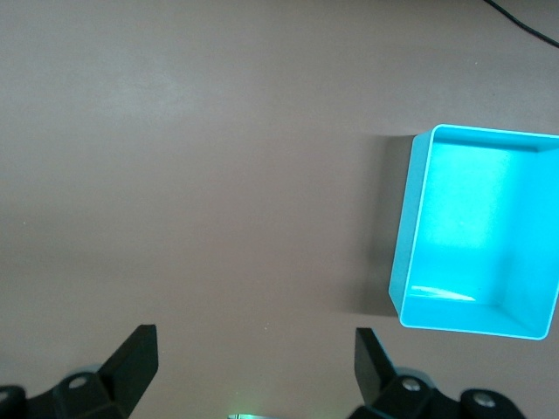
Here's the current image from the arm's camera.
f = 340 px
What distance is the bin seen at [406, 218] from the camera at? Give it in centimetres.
It's roughly 58.2 centimetres from the lens.
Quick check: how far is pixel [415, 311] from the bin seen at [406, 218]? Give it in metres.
It comes to 0.167 metres.
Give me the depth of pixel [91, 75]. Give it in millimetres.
I'd say 583 millimetres.
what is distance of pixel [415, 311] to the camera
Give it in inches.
Pixel [415, 311] sits about 23.6 inches away.
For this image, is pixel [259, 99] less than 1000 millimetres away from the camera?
Yes
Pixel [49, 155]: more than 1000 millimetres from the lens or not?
No
